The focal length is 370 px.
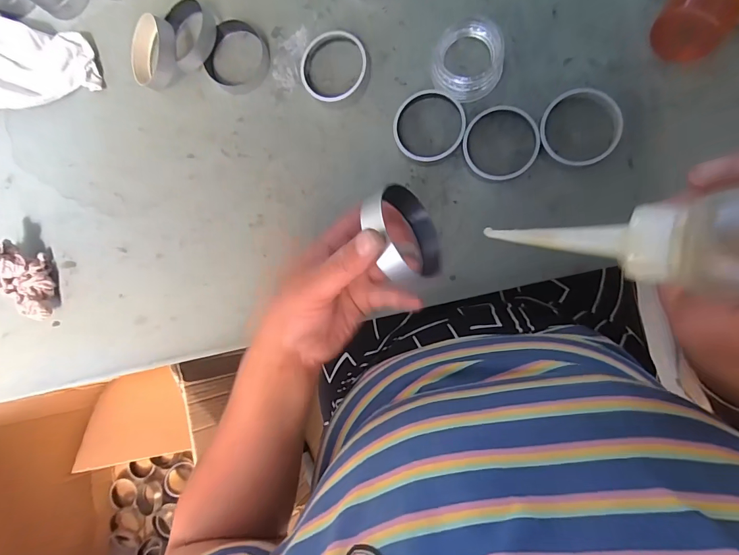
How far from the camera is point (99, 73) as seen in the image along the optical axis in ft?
1.422

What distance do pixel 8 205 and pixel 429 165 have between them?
515 mm

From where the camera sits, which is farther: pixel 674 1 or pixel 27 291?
pixel 27 291

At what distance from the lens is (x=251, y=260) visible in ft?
1.355

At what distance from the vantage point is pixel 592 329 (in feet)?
1.292

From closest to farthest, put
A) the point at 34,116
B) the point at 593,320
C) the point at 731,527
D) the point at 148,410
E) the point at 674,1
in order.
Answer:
the point at 731,527 → the point at 674,1 → the point at 593,320 → the point at 34,116 → the point at 148,410

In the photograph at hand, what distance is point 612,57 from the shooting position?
13.49 inches

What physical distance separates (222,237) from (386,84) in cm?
24.2

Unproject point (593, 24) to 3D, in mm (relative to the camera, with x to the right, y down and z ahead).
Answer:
(207, -234, 345)

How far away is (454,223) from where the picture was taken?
1.233ft

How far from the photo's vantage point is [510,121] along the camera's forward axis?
36.3 centimetres

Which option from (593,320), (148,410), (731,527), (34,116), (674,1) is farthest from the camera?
(148,410)

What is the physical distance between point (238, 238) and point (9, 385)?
1.245 ft

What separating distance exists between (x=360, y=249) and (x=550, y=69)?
290mm

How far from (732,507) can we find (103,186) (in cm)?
59.1

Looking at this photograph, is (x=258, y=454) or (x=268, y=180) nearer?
(x=258, y=454)

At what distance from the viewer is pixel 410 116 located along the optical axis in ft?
1.257

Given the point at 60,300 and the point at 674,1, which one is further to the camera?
the point at 60,300

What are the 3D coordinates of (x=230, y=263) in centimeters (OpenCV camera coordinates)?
(-15.6, -1.6, 42.1)

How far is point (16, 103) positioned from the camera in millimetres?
441

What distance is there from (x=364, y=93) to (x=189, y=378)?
449 mm

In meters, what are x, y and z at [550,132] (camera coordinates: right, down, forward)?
(0.174, -0.139, 0.358)

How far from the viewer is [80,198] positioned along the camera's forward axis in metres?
0.441
